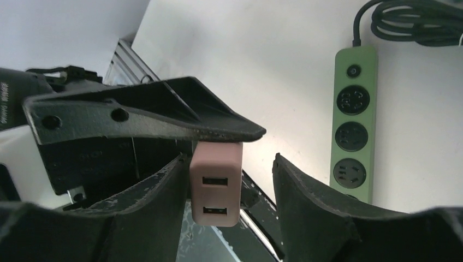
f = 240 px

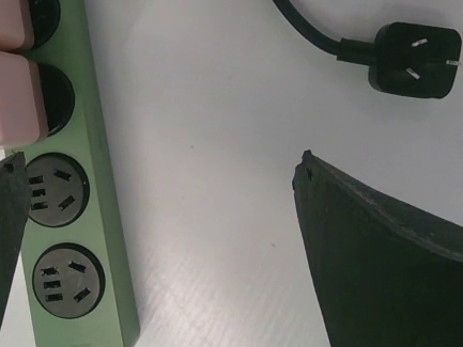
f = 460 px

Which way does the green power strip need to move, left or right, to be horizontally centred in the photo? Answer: Right
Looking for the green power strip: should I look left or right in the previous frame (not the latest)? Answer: Right
